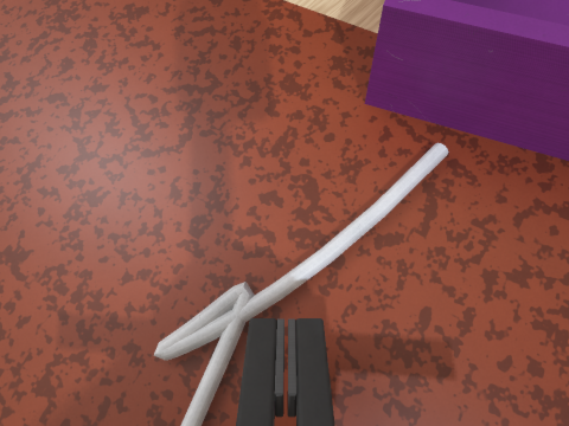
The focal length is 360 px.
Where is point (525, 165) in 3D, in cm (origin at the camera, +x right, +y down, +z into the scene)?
(9.9, -2.0, 14.2)

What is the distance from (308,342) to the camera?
10.0 cm

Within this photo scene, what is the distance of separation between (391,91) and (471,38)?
0.127 feet

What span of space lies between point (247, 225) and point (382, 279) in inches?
2.27

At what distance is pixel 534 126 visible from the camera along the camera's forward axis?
131mm

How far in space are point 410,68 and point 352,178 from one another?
0.153 ft

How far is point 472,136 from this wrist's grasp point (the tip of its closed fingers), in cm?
11.2

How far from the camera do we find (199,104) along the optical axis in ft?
0.550

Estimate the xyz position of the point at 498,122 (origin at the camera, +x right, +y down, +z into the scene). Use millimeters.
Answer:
(84, -35, 137)

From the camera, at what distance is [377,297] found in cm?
13.2

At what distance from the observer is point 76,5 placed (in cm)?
19.6

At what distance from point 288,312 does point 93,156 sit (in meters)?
0.113

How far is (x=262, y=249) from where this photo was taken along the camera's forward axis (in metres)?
0.143

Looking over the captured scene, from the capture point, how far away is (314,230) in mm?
143

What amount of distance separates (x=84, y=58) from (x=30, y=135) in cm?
4.7

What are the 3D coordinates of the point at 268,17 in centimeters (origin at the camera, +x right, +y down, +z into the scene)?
(-0.8, -9.9, 18.0)

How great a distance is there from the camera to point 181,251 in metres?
0.146

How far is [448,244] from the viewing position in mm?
136

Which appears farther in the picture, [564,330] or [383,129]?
[383,129]

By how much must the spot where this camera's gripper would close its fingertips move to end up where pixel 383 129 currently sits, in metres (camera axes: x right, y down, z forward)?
(0.043, -0.072, 0.044)
